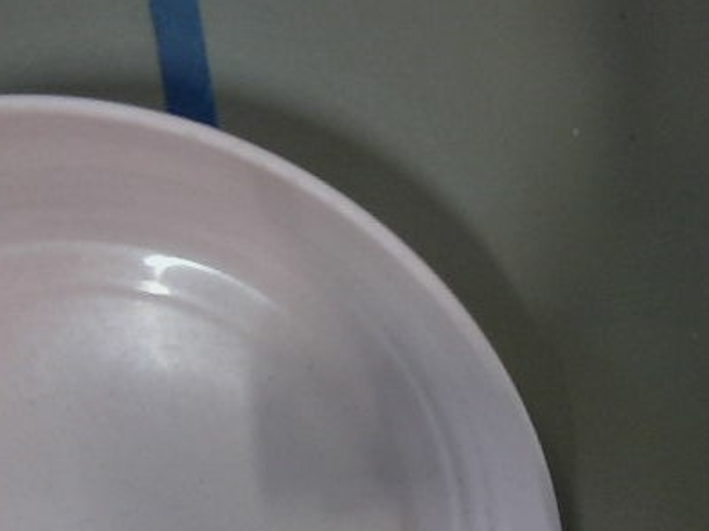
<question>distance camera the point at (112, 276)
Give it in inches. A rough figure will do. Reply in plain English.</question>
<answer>Along the camera's viewing axis, the point at (112, 276) is 7 inches out.</answer>
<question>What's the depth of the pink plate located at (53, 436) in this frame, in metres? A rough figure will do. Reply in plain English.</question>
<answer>The pink plate located at (53, 436) sits 0.18 metres from the camera.</answer>
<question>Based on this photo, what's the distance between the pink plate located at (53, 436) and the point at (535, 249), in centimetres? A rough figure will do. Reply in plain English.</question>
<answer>In the real scene, the pink plate located at (53, 436) and the point at (535, 249) are separated by 11 centimetres, point to point.</answer>
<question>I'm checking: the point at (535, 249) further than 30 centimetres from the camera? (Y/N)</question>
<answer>N.</answer>
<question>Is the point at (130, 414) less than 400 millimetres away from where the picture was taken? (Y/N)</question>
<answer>Y.</answer>
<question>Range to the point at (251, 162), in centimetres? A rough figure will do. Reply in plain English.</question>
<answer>The point at (251, 162) has a depth from the camera of 16 centimetres.</answer>
